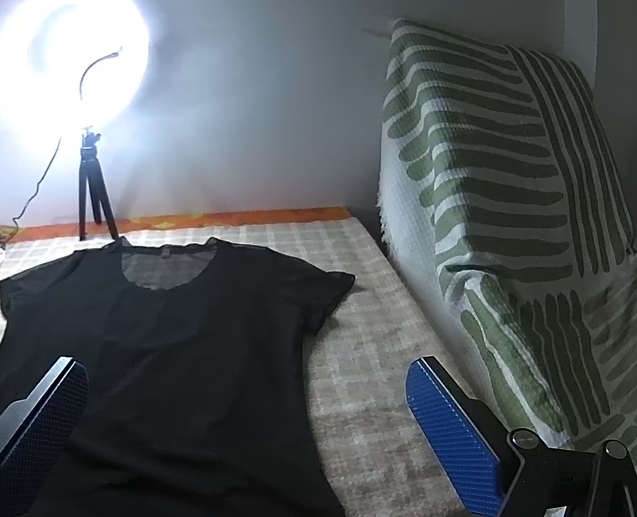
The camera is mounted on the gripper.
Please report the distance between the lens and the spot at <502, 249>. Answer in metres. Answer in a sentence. The spot at <502, 249> is at a depth of 0.520 metres.
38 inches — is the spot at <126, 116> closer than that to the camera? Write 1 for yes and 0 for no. 1
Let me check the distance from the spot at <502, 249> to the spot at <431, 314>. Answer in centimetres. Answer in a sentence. The vector from the spot at <502, 249> to the spot at <431, 314> has a length of 14.8 centimetres.
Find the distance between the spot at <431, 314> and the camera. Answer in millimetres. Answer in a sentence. The distance from the camera to the spot at <431, 314> is 537 millimetres.
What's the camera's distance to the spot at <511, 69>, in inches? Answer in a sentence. The spot at <511, 69> lies at roughly 24.5 inches from the camera.
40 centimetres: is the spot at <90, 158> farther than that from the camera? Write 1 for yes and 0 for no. 1
